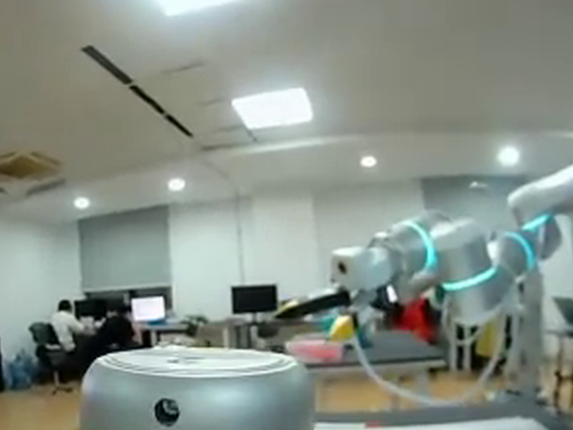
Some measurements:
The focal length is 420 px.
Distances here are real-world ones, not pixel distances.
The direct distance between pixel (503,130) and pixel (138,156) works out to 3.90 m.
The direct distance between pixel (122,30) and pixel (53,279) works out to 4.25 m.
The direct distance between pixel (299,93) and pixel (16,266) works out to 4.17 m.
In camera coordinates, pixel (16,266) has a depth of 4.60 m.
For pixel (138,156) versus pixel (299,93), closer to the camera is pixel (299,93).
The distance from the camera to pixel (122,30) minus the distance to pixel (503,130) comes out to -1.82 m.
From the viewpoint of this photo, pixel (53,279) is 5.15 m away.
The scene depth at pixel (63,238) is 5.48 m.
